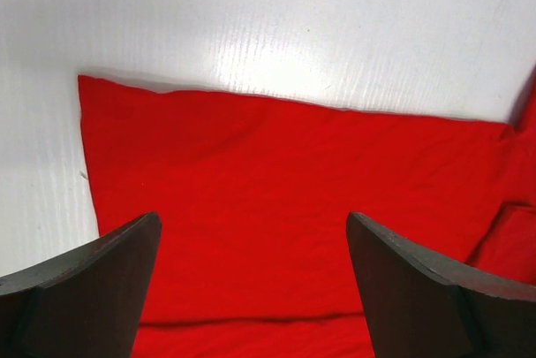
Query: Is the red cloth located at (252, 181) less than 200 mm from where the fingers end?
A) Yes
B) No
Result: A
